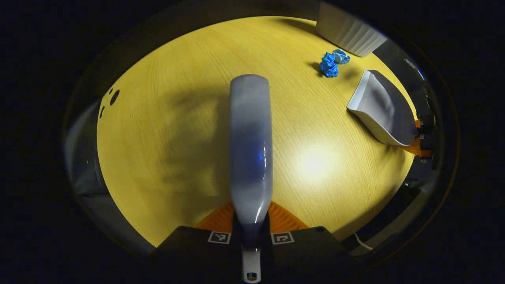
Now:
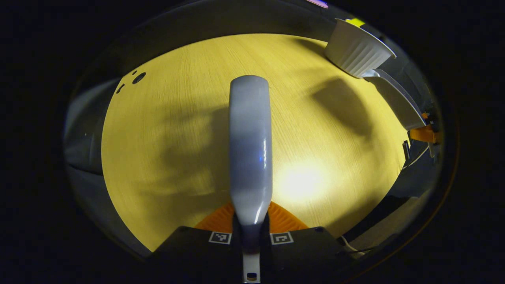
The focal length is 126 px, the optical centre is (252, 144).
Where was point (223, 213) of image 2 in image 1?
on the gripper
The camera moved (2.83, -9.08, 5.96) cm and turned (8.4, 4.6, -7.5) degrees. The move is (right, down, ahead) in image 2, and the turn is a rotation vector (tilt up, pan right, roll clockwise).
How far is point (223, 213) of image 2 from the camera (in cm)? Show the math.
Same point in image 1: it moves with the camera, so can't triangulate
Depth by eye ≈ 9.6 cm
